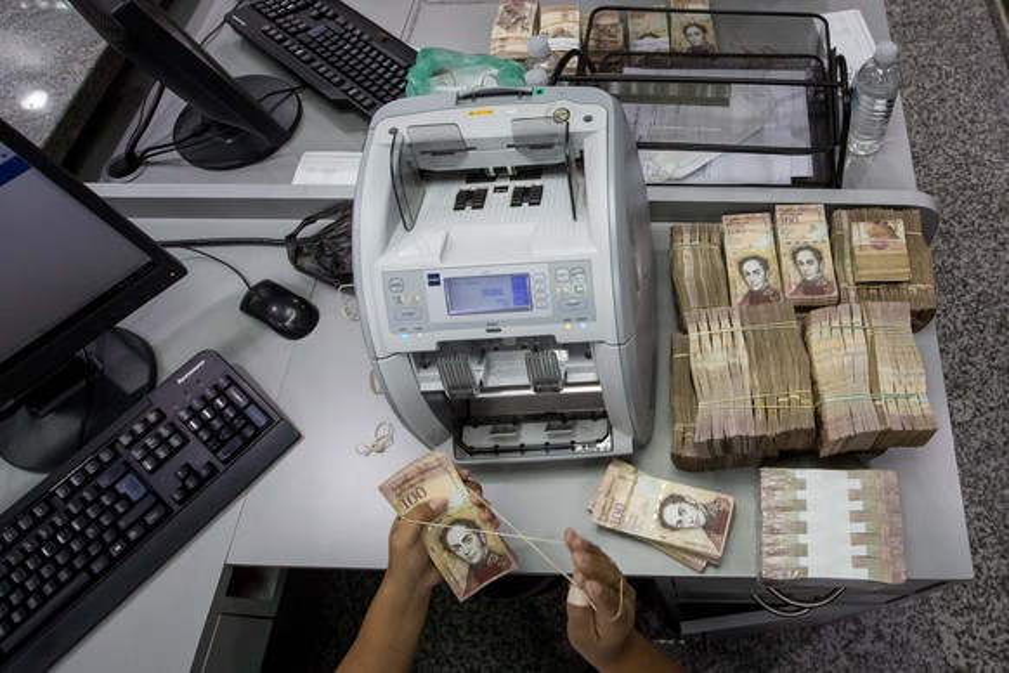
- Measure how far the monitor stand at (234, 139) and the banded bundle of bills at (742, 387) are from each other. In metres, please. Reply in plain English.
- From the monitor stand at (234, 139) to the banded bundle of bills at (742, 387) it is 0.91 metres.
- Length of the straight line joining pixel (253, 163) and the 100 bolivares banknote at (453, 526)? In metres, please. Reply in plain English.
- Pixel (253, 163) and the 100 bolivares banknote at (453, 526) are 0.74 metres apart.
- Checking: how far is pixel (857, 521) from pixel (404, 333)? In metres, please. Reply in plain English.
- Pixel (857, 521) and pixel (404, 333) sit about 0.56 metres from each other.
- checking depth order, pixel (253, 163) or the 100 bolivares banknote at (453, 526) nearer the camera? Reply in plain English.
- Comparing pixel (253, 163) with the 100 bolivares banknote at (453, 526), the nearer to the camera is the 100 bolivares banknote at (453, 526).
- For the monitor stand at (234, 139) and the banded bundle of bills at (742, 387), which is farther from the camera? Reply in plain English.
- Between the monitor stand at (234, 139) and the banded bundle of bills at (742, 387), the one lying at greater depth is the monitor stand.
